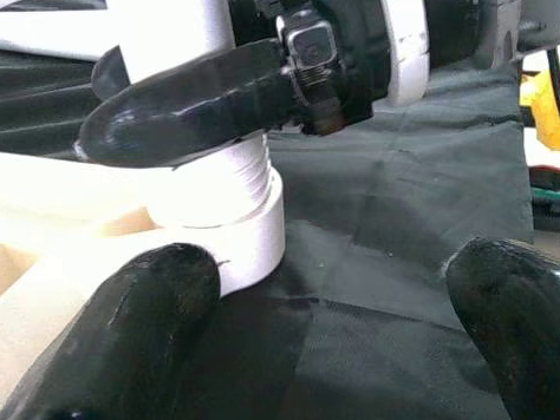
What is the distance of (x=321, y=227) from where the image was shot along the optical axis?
227 mm

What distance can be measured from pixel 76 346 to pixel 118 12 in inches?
4.75

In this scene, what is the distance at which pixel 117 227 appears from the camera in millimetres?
180

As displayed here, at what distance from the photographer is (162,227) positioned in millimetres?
183

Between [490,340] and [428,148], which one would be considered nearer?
[490,340]

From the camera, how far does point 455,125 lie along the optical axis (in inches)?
11.27

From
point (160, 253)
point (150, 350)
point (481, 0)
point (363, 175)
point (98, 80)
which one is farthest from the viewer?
point (363, 175)

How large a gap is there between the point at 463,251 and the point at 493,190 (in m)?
0.156

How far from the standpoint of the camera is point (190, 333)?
3.24 inches

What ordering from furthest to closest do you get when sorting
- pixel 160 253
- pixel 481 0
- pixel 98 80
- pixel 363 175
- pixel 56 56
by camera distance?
pixel 56 56, pixel 363 175, pixel 98 80, pixel 481 0, pixel 160 253

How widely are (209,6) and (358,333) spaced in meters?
0.121

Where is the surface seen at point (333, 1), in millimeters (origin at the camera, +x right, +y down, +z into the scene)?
(15, -57, 133)

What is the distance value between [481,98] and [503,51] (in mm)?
180

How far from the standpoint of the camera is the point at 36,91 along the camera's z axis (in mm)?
377

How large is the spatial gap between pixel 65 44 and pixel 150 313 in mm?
395

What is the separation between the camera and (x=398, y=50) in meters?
0.135

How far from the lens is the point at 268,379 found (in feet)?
0.539

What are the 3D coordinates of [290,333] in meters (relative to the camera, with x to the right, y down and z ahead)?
(0.004, 0.047, 0.179)

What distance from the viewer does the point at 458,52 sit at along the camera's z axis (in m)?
0.146

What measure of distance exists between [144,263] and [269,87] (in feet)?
0.235

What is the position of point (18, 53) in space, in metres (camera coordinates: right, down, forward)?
(-0.235, -0.140, 0.443)

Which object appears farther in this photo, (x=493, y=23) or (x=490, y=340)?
(x=493, y=23)

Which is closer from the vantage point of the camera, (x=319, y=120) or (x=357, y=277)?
(x=319, y=120)
